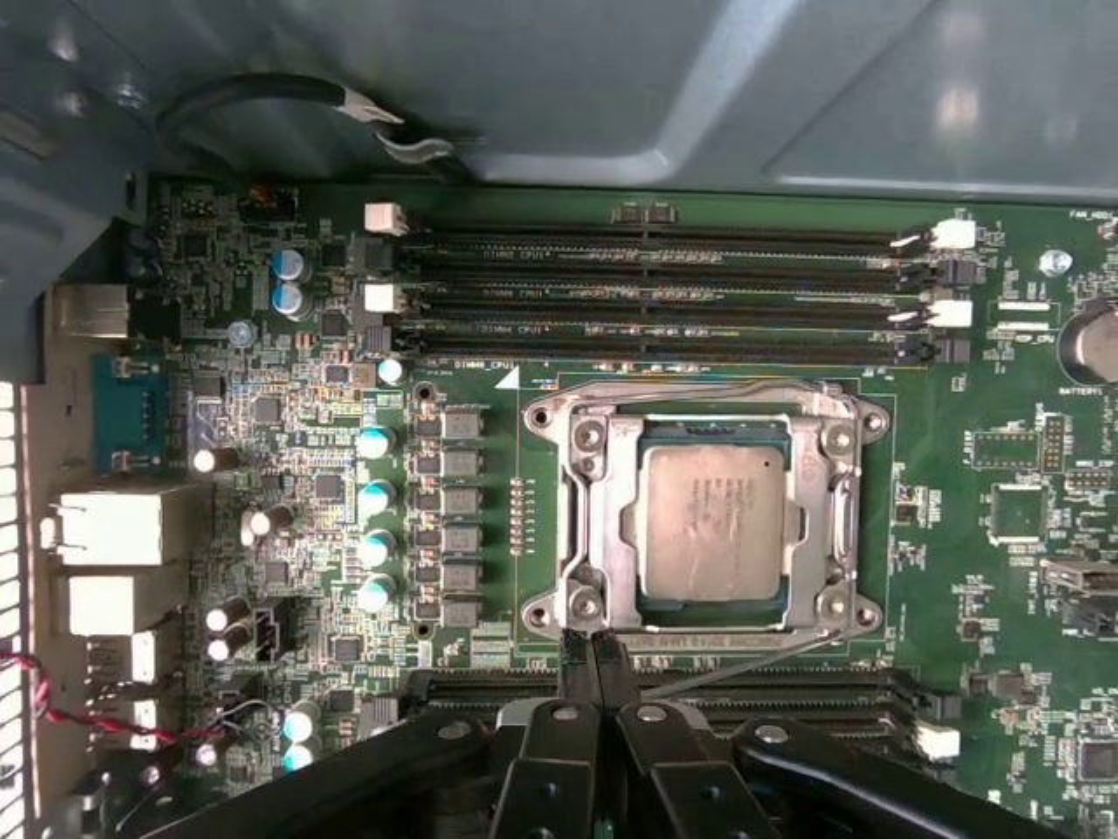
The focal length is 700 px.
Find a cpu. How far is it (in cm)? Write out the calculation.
Pixel: (708, 518)
Opposite edges: (706, 602), (711, 447)
Span in pixels = sqrt((711 - 706)^2 + (602 - 447)^2) = 155 px
True span ≈ 4.3 cm
Depth = focal length * true span / span in pixels = 700 * 4.3 / 155 = 19.4 cm
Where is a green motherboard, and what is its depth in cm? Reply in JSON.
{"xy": [317, 474], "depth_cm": 19.3}
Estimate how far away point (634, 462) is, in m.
0.19
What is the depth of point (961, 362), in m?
0.20
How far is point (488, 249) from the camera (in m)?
0.19
